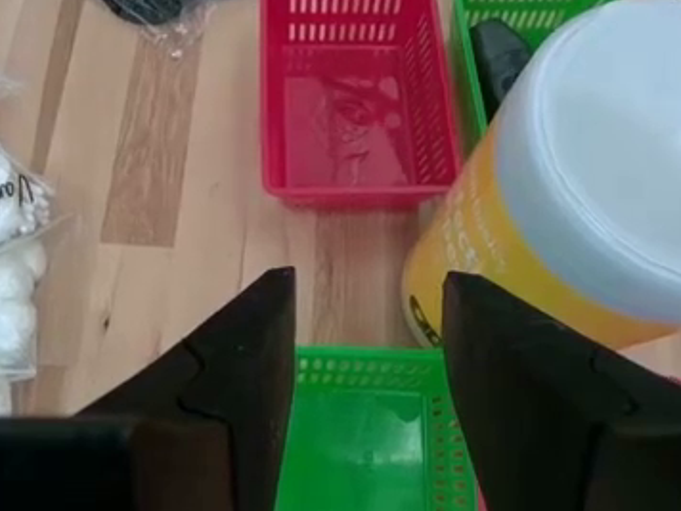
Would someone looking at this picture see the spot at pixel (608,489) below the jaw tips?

Yes.

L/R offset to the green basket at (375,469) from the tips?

1.0 in to the right to line up with the green basket at (375,469).

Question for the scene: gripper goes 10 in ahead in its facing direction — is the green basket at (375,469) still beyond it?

no

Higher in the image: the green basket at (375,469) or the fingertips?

In the image, the fingertips appear higher than the green basket at (375,469).

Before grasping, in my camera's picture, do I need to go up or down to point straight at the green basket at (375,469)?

I'd say down.

